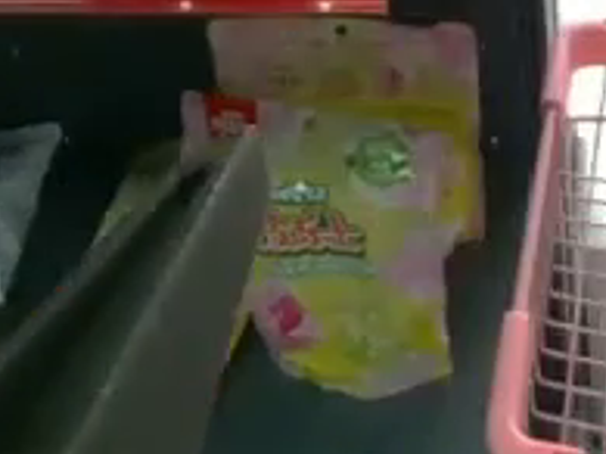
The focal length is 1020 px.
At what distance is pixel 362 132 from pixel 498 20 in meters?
0.153

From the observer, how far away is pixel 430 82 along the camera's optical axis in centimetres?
66.8

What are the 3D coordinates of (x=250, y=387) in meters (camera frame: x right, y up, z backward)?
(-0.033, -0.110, -0.740)

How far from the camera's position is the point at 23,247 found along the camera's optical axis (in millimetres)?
876

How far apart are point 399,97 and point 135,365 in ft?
1.950

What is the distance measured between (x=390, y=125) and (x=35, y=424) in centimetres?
52.6

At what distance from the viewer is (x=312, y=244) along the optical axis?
650 millimetres

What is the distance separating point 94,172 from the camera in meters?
0.917

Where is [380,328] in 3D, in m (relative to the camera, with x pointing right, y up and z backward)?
(0.050, -0.065, -0.668)

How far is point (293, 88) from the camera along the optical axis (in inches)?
27.10

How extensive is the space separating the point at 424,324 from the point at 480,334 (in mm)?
71

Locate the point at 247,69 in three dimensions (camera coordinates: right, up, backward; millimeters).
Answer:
(-33, 102, -693)

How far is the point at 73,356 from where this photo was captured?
9.6 centimetres

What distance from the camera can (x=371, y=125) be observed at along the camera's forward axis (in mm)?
611

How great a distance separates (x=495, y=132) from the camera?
2.539 ft

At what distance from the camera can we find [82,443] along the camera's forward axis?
87 millimetres
